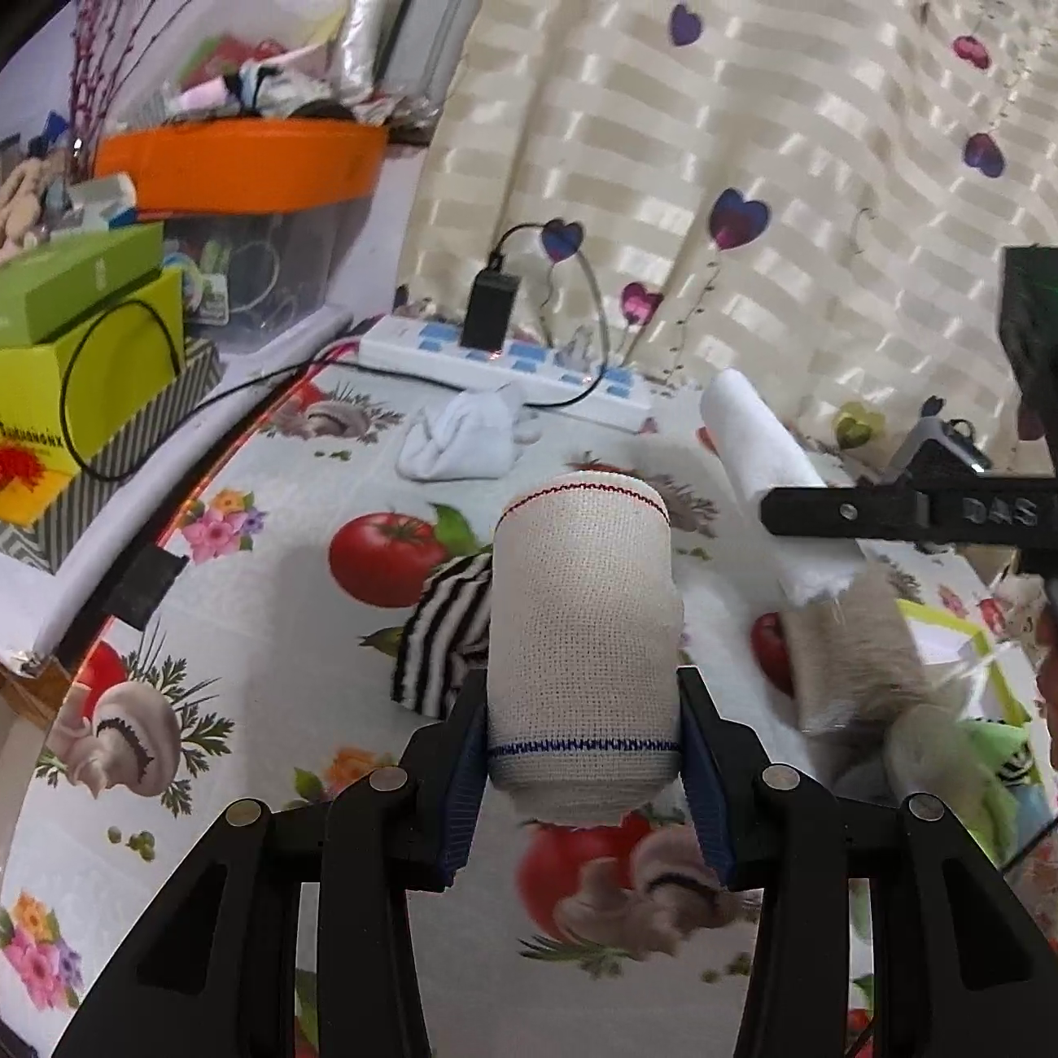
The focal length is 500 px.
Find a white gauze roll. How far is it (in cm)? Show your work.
Location: (587, 611)
Endpoints: (489, 646), (677, 651)
Size in pixels = sqrt((677 - 489)**2 + (651 - 646)**2) = 188 px
Real size ~ 4.1 cm
Depth = focal length * real size / size in pixels = 500 * 4.1 / 188 = 10.9 cm
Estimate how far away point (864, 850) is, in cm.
6.0
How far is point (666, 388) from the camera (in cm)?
53.1
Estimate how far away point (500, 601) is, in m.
0.111
